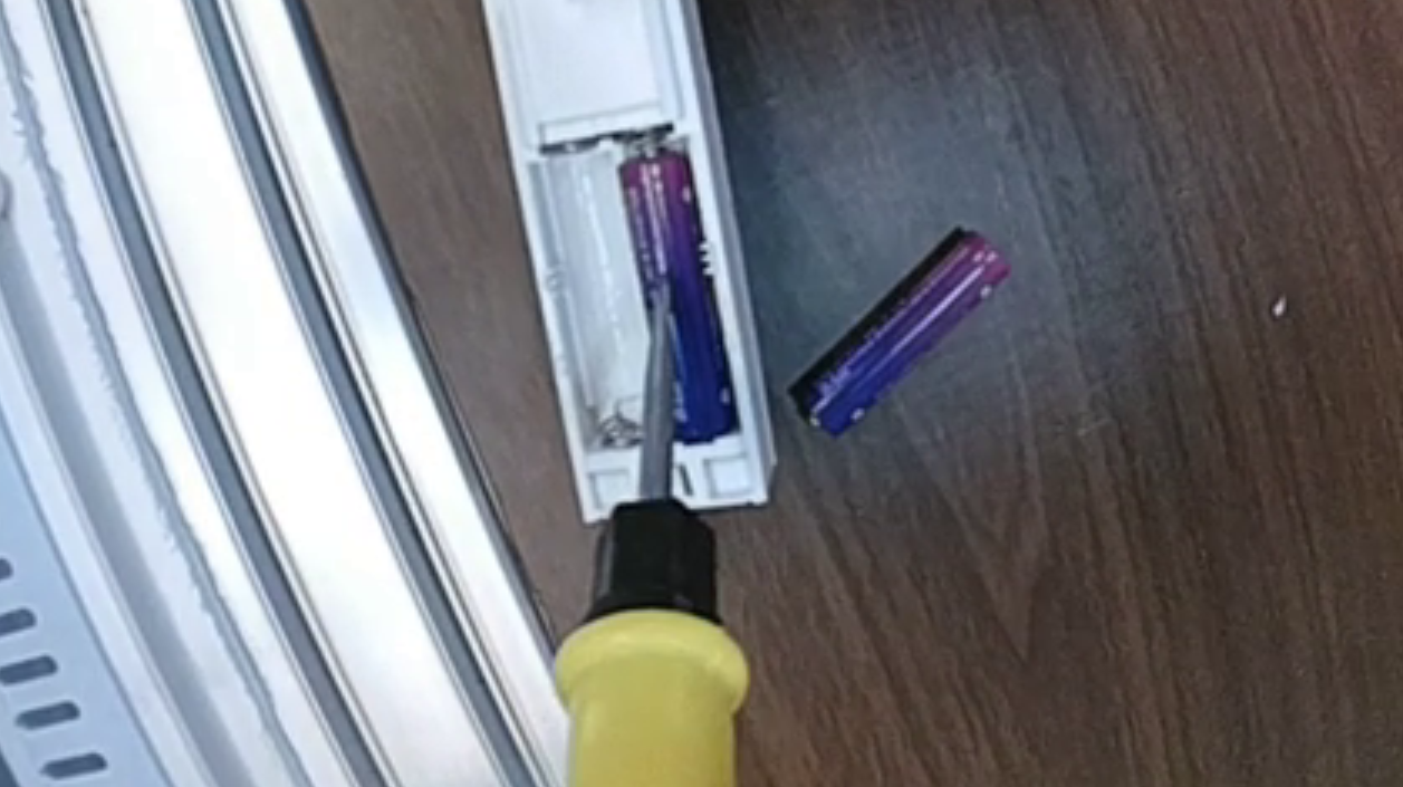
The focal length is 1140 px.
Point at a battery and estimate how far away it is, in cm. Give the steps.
Pixel: (962, 266)
Edges: (808, 420), (989, 246)
Size in the image = sqrt((989 - 808)^2 + (420 - 246)^2) = 251 px
Actual size ≈ 4.3 cm
Depth = focal length * actual size / size in the image = 1140 * 4.3 / 251 = 19.5 cm
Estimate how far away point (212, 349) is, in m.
0.202
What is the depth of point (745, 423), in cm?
16.7
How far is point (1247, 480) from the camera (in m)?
0.197
